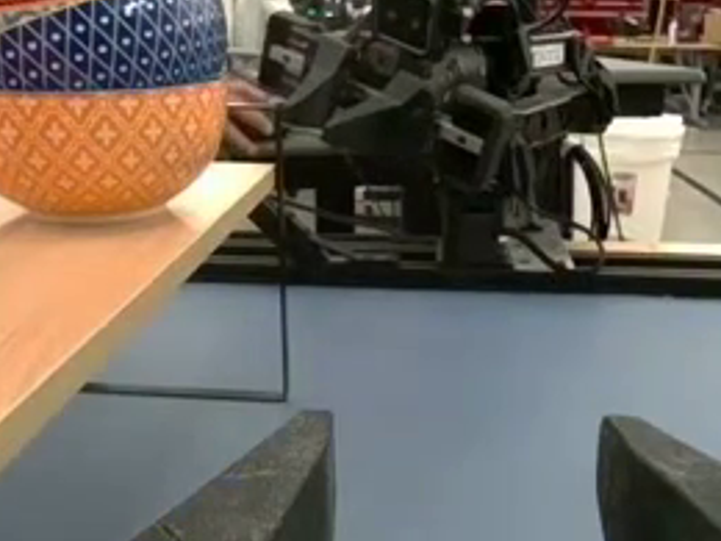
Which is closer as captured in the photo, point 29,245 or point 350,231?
point 29,245

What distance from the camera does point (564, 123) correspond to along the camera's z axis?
762 mm

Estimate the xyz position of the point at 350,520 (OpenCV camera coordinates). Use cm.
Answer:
(-0.5, 12.7, 45.4)

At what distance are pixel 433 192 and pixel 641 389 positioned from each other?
0.323 m

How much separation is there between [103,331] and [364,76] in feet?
1.190

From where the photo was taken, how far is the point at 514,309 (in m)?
0.758

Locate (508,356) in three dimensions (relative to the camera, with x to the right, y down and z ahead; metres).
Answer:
(0.109, 0.063, 0.657)

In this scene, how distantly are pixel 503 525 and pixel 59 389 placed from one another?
265 millimetres

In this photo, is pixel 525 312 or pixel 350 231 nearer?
pixel 525 312

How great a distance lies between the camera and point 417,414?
56.7 cm

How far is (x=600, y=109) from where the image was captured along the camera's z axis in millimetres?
775

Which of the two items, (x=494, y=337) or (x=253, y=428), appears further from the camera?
(x=494, y=337)

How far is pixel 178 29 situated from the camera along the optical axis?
14.14 inches

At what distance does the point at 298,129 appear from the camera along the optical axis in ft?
2.116

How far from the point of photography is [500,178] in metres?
0.769

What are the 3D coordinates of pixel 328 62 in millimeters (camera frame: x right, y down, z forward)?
(-21, -138, 605)

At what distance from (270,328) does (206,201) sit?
0.879 feet

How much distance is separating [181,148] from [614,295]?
51.2cm

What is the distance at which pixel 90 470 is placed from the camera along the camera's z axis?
507 millimetres

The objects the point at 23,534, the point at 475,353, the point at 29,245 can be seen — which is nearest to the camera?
the point at 29,245

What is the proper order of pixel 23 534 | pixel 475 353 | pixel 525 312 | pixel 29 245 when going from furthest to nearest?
pixel 525 312, pixel 475 353, pixel 23 534, pixel 29 245

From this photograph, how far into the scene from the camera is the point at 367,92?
610mm

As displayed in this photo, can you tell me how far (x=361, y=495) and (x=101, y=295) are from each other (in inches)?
8.51
